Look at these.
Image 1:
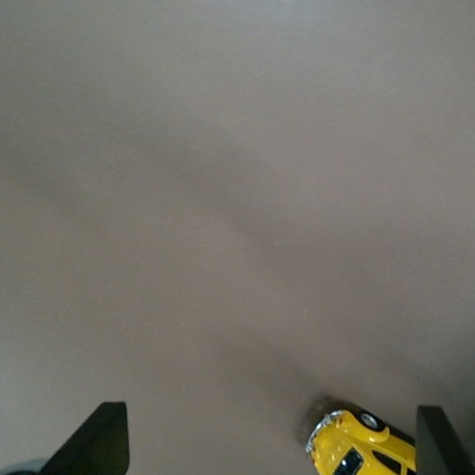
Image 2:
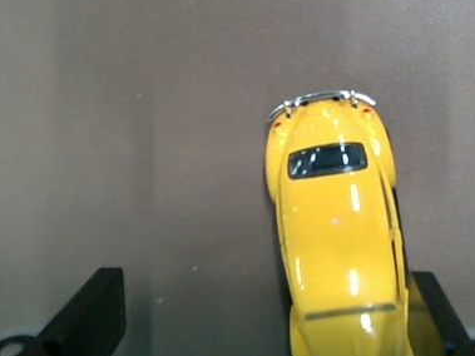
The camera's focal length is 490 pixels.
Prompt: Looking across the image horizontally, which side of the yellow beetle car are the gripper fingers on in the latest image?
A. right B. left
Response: B.

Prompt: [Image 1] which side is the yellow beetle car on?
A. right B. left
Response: A.

